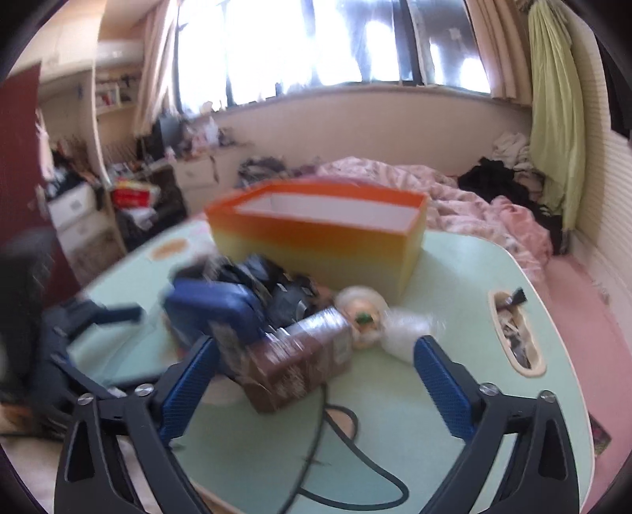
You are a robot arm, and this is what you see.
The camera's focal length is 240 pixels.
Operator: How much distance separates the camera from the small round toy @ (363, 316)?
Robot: 150 millimeters
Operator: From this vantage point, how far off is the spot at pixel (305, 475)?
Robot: 91 millimeters
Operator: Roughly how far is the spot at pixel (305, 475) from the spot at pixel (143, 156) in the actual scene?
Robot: 2383 millimeters
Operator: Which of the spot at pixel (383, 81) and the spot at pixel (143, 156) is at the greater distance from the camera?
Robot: The spot at pixel (143, 156)
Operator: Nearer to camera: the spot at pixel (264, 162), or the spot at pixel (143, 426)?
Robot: The spot at pixel (143, 426)
